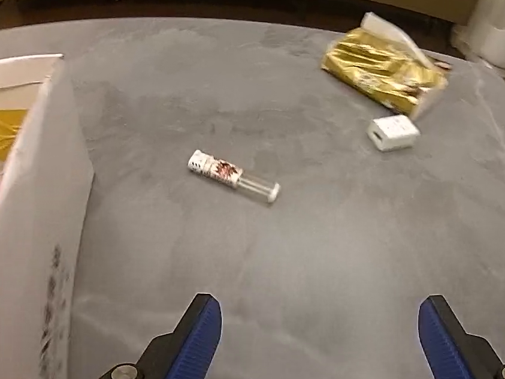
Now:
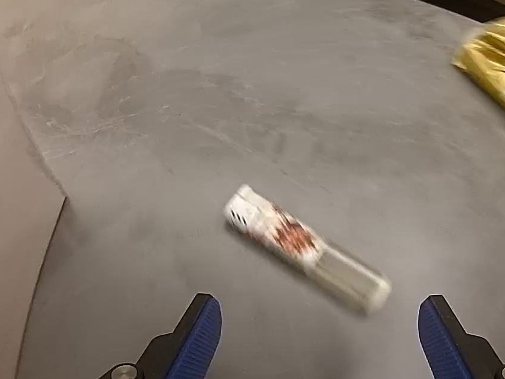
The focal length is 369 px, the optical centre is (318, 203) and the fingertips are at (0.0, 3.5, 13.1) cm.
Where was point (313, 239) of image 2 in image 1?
[236, 169]
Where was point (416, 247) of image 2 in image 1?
[295, 171]
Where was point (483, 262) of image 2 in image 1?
[341, 176]
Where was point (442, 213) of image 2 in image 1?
[312, 153]
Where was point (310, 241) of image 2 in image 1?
[234, 170]
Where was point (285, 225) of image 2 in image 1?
[220, 164]
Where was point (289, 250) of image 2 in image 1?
[223, 176]
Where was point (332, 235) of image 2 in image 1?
[246, 168]
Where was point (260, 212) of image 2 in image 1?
[207, 160]
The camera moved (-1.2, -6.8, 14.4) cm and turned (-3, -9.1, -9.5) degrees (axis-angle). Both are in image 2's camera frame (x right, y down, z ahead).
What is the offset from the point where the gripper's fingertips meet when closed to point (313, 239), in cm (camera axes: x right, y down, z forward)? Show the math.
In image 1: (236, 169)
Lens distortion: small
Without the rotation = (236, 169) rotated by (3, 9.1, 9.5) degrees = (303, 142)
Shift in y = 142 − 239 = -97 px
Pixels from centre = 142 − 203 = -61 px
Depth = (focal length × move down − pixels from centre × move ahead) ÷ shift = (369 × (-6.8) − (-61) × 14.4) ÷ (-97) = (-2509.2 − (-878.4)) ÷ (-97) = -1630.8 ÷ (-97) = 16.8 cm
Right of the camera = (x − centre x) × depth ÷ focal length = (313 − 318) × 16.8 ÷ 369 = -0.2 cm
Down from the camera = (y − centre y) × depth ÷ focal length = (239 − 203) × 16.8 ÷ 369 = 1.6 cm
From the fingertips = (right, down, depth) − fingertips = (-0.2, 1.6, 16.8) − (0.0, 3.5, 13.1) = (-0.2, -1.9, 3.7) cm
Between the fingers? no
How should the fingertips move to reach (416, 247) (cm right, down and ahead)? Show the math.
In image 1: (295, 171)
Lens distortion: small
Without the rotation = (295, 171) rotated by (3, 9.1, 9.5) degrees = (361, 153)
Shift in y = 153 − 247 = -94 px
Pixels from centre = 153 − 203 = -50 px
Depth = (focal length × move down − pixels from centre × move ahead) ÷ shift = (369 × (-6.8) − (-50) × 14.4) ÷ (-94) = (-2509.2 − (-720)) ÷ (-94) = -1789.2 ÷ (-94) = 19.0 cm
Right of the camera = (x − centre x) × depth ÷ focal length = (416 − 318) × 19.0 ÷ 369 = 5.0 cm
Down from the camera = (y − centre y) × depth ÷ focal length = (247 − 203) × 19.0 ÷ 369 = 2.3 cm
From the fingertips = (right, down, depth) − fingertips = (5.0, 2.3, 19.0) − (0.0, 3.5, 13.1) = (5.0, -1.2, 5.9) cm
Between the fingers? no
